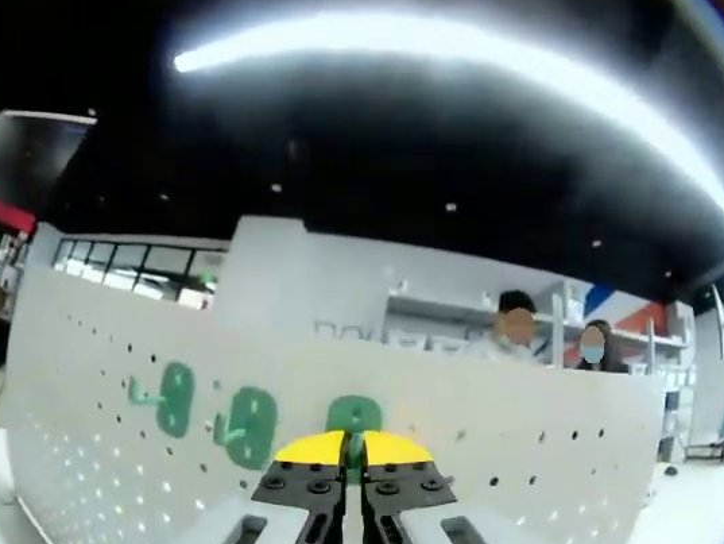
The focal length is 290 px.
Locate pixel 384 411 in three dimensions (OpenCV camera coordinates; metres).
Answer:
(0.011, 0.065, 0.124)

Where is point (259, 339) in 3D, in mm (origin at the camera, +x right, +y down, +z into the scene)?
(-53, 34, 139)

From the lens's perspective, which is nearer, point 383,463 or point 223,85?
point 383,463

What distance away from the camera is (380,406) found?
125mm

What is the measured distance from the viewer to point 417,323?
2532mm

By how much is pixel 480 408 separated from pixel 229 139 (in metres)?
2.560

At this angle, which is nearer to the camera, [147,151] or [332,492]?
[332,492]

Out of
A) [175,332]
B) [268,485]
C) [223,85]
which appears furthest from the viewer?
[223,85]

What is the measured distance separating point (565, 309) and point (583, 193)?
102.3cm

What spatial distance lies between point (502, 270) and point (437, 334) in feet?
3.375

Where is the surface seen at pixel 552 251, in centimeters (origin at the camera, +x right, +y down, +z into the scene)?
(199.8, -25.8, 253.2)

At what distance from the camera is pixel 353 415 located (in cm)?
12.0

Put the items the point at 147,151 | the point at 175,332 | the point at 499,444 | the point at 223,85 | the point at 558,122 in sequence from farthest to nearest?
the point at 147,151 > the point at 223,85 > the point at 558,122 > the point at 175,332 > the point at 499,444

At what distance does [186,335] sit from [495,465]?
0.184 m

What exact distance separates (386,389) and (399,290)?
2.027 metres

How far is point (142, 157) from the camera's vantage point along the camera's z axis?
2.194 metres

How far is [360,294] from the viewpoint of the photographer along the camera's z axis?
2.746m

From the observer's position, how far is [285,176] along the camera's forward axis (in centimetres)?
240.8

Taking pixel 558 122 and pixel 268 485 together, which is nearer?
pixel 268 485

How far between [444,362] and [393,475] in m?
0.074

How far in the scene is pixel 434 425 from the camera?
0.394ft

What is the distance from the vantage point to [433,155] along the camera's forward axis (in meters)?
1.981

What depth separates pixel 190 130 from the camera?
1.951 meters
